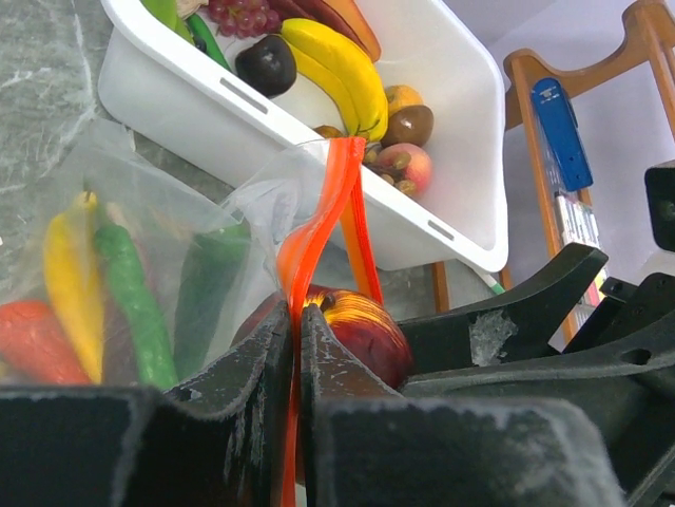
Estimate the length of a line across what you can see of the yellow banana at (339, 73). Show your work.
Actual size ~ 6.5 cm
Edges: (322, 88), (365, 54)
Size in the image = sqrt((365 - 322)**2 + (88 - 54)**2) = 55 px
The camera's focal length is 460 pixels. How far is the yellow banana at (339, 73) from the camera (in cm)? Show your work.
Depth = focal length * actual size / size in the image = 460 * 6.5 / 55 = 54.4 cm
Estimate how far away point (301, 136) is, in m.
0.327
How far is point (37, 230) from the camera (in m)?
0.337
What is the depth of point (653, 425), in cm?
14.7
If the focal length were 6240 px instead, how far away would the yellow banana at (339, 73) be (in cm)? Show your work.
Depth = focal length * actual size / size in the image = 6240 * 6.5 / 55 = 737.5 cm
